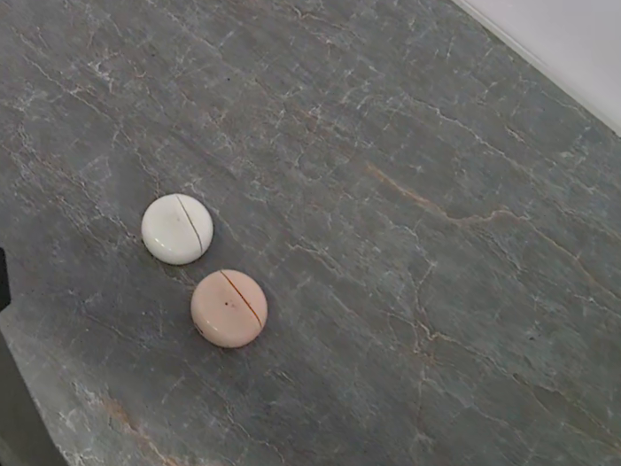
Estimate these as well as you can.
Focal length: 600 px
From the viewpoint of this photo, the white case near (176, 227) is 0.406 m away.
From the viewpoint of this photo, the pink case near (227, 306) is 0.388 m away.
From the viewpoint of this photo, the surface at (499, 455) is 0.418 m away.
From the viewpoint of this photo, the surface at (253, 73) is 0.523 m away.
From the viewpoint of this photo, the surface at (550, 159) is 0.558 m away.
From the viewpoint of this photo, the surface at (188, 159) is 0.461 m away.
